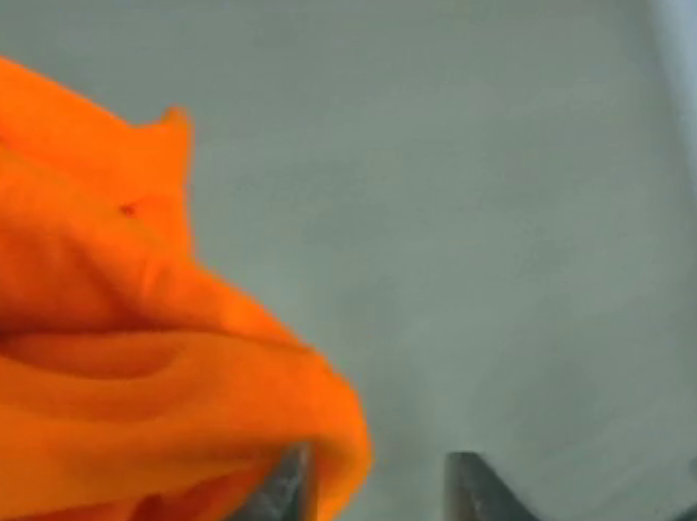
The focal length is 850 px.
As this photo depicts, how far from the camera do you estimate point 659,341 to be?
63.3 cm

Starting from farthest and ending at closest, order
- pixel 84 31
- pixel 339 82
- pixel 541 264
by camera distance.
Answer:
pixel 541 264
pixel 339 82
pixel 84 31

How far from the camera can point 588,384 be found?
59.3 cm

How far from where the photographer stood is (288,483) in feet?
0.420

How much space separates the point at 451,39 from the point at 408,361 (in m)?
0.221

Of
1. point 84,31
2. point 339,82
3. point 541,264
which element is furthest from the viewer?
point 541,264

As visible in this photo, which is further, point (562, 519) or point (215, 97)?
point (562, 519)

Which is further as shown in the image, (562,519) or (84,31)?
(562,519)

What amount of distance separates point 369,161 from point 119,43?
0.160 metres

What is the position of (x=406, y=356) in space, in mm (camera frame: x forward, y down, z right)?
(529, 61, 37)

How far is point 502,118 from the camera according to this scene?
0.595 metres

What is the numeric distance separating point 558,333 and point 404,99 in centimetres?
19.3

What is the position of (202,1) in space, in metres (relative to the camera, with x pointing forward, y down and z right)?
(0.505, -0.146, -0.082)

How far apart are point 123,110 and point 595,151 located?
1.128ft

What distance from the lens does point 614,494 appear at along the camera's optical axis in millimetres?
589

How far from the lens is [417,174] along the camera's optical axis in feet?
1.817

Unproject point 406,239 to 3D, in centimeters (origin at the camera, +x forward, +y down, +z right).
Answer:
(54.3, -1.3, 3.8)

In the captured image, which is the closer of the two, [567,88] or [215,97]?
[215,97]

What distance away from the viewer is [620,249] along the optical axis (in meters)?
0.628

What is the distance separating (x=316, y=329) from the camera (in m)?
0.504

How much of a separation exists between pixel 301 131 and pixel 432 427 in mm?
200

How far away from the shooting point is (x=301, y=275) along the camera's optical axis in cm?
50.5

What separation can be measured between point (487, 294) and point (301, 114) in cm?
16.9
